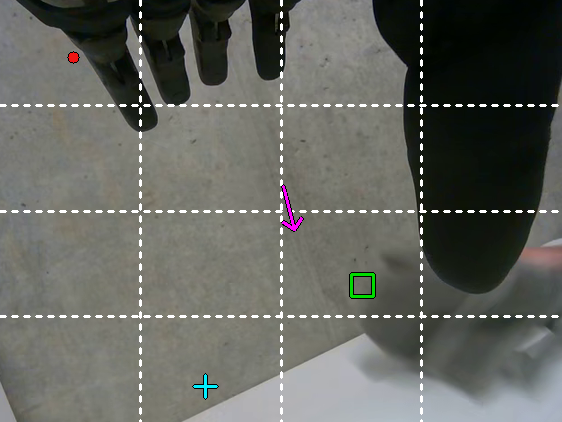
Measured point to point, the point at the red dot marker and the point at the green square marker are 70 centimetres apart.
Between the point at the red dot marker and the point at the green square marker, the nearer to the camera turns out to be the point at the red dot marker.
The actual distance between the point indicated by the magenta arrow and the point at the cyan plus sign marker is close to 35 centimetres.
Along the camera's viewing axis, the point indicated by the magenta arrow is 72 centimetres out.
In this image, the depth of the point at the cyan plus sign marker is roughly 67 centimetres.
